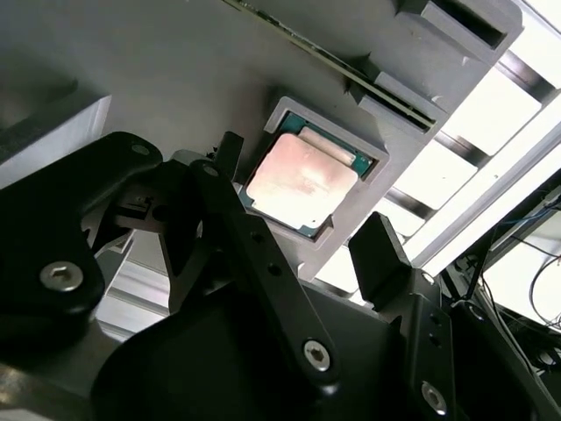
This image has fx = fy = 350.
### Estimate the distance from the camera to the point at x=490, y=249. Answer in meters.
0.976 metres or so.

### Estimate the distance from the camera to the point at x=507, y=343. Answer in meters.
0.098 metres or so.

### Estimate the distance from the camera to the point at x=446, y=56. Answer in meters.
0.144 metres or so.

### Estimate the distance from the camera to the point at x=521, y=117. Answer in meters.
0.166 metres or so.

